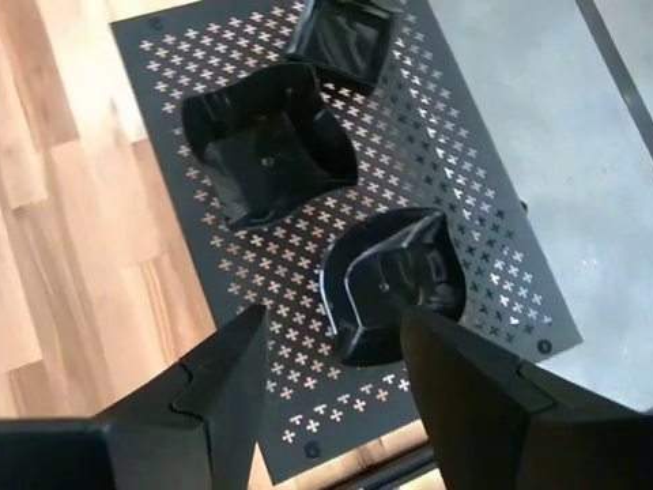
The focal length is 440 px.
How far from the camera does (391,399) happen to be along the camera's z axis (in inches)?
11.13

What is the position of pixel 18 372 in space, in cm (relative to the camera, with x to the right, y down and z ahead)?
(-27.5, 11.4, 37.5)

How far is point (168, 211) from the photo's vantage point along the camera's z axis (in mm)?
426

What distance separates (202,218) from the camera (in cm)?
27.9

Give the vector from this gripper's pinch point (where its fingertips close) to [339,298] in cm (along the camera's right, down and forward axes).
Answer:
(0.3, 1.3, 14.8)

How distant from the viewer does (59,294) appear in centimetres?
39.3

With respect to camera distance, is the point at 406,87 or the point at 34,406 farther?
the point at 34,406

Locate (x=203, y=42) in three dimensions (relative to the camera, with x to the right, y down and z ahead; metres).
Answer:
(-0.086, -0.140, 0.301)

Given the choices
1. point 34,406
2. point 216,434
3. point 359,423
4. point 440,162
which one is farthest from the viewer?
point 34,406

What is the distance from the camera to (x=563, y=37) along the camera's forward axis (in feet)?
5.320

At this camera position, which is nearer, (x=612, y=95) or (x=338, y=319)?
(x=338, y=319)

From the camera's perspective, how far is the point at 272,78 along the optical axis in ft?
0.890

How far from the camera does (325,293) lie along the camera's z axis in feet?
0.844

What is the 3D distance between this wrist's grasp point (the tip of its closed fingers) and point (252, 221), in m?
0.151

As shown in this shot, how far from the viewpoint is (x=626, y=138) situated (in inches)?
62.71

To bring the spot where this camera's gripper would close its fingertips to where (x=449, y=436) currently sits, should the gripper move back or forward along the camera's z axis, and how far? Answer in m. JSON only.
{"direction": "back", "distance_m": 0.027}

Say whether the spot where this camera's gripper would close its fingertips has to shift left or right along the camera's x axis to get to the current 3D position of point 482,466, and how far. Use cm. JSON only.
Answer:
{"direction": "right", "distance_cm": 2.1}

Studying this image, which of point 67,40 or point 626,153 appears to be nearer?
point 67,40

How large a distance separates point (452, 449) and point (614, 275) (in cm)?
167.3

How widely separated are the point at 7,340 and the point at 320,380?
11.84 inches

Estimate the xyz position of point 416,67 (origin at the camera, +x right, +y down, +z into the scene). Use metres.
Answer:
(0.066, -0.130, 0.328)

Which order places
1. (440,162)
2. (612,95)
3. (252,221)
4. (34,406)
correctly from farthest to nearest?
(612,95), (34,406), (440,162), (252,221)

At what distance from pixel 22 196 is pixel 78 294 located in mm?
109

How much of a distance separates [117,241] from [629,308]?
1596 millimetres

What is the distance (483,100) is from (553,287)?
1.344 metres

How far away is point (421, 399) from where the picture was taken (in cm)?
9.6

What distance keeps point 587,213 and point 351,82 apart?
1.478 meters
